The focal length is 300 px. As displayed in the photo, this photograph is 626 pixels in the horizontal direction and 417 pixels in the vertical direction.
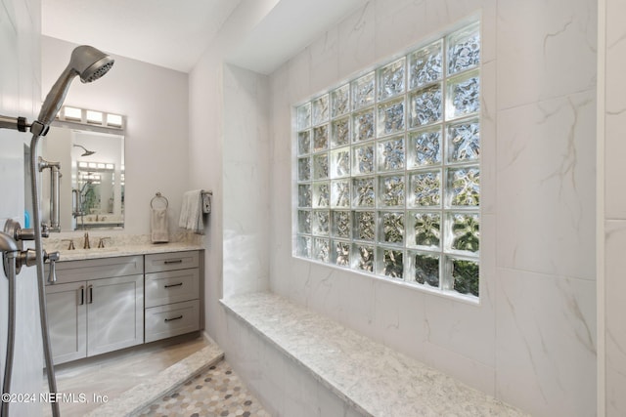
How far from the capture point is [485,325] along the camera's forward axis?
114 cm

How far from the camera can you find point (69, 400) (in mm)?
1869

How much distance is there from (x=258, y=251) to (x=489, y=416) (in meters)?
1.83

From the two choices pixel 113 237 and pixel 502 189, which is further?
pixel 113 237

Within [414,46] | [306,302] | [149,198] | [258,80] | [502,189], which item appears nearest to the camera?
[502,189]

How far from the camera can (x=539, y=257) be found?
1.01 metres

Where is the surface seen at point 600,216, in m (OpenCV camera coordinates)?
(0.69, 0.02, 0.71)

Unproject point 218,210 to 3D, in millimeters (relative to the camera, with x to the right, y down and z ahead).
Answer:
(-756, 16, 2365)

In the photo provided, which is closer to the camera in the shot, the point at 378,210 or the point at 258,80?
the point at 378,210

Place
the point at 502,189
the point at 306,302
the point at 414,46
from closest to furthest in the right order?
the point at 502,189 < the point at 414,46 < the point at 306,302

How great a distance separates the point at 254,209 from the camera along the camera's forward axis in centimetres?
244

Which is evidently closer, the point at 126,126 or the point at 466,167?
the point at 466,167

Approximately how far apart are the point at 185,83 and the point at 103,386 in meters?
2.77

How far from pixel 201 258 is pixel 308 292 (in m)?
1.19

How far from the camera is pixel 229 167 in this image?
2.32 m

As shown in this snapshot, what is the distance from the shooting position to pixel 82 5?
2.06m

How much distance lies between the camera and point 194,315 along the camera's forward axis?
8.82 ft

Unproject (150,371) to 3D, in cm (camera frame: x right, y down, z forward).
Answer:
(-123, 123, 222)

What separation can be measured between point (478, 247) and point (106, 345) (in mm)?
2685

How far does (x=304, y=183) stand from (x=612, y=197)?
1.66 metres

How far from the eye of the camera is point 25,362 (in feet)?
3.11

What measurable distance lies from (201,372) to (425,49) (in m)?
2.47

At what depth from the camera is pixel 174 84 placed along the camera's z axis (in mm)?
3051
